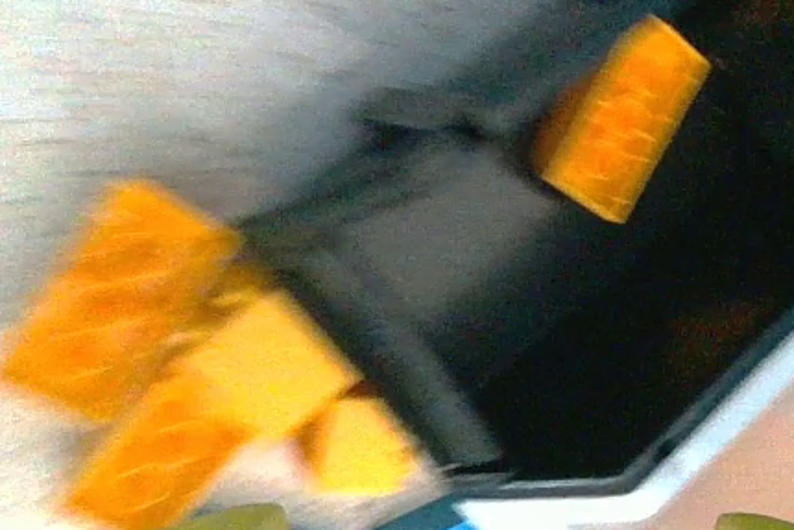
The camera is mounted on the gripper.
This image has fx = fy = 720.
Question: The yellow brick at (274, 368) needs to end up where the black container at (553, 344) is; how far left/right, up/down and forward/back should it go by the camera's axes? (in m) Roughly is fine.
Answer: right by 0.08 meters, up by 0.00 meters and forward by 0.07 meters

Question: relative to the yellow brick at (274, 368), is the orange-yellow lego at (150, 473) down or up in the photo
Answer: down

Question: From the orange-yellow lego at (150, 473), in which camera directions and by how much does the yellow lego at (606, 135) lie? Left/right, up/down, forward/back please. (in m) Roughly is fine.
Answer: right by 0.13 meters, up by 0.10 meters and forward by 0.03 meters

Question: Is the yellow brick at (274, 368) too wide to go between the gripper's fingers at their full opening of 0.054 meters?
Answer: no

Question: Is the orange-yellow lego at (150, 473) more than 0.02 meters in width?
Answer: yes

